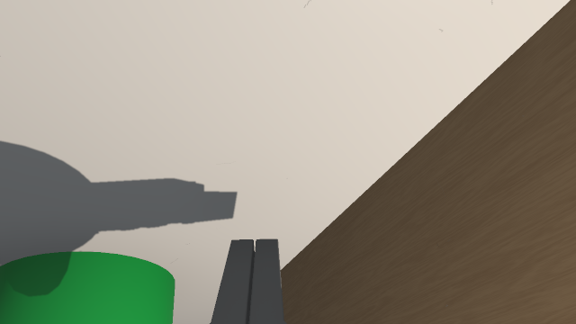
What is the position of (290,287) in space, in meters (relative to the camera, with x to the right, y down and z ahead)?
(0.005, 0.259, 0.695)

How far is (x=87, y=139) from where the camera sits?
0.115m

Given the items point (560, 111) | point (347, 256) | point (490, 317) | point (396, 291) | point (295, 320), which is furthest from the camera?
point (295, 320)

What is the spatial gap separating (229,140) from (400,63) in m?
0.065

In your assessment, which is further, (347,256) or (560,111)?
(347,256)

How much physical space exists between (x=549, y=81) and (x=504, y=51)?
0.931 ft

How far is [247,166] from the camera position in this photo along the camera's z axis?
13.9 centimetres

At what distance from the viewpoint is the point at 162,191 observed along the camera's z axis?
14.4 cm

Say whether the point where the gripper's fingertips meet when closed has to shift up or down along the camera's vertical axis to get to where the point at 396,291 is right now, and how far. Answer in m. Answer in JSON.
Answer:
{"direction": "down", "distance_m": 0.132}

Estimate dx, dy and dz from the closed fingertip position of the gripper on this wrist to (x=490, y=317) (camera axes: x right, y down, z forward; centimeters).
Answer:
(21.4, 11.5, 19.9)

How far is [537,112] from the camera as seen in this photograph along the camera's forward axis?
33.0 centimetres

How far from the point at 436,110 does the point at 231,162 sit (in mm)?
82

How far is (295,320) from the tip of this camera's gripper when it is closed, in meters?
0.584

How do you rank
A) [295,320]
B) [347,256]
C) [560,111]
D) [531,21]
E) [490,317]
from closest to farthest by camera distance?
[531,21], [560,111], [490,317], [347,256], [295,320]

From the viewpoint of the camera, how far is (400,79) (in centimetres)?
11.5

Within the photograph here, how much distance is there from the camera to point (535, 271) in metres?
0.307

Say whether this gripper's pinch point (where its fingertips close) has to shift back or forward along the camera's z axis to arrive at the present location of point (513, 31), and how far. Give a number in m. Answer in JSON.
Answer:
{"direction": "back", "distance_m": 0.030}

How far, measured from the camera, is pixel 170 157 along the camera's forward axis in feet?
0.420

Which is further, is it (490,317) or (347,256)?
(347,256)

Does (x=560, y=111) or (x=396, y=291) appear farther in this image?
(x=396, y=291)

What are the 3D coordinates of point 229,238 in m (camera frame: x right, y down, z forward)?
(-0.032, 0.042, 0.185)

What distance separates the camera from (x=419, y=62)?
0.110 meters

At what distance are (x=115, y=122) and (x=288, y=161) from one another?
65 millimetres

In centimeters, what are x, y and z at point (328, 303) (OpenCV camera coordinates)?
(6.8, 24.1, 57.2)

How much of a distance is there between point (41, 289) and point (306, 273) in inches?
21.15

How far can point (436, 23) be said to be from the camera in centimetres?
10.0

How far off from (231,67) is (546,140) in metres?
0.340
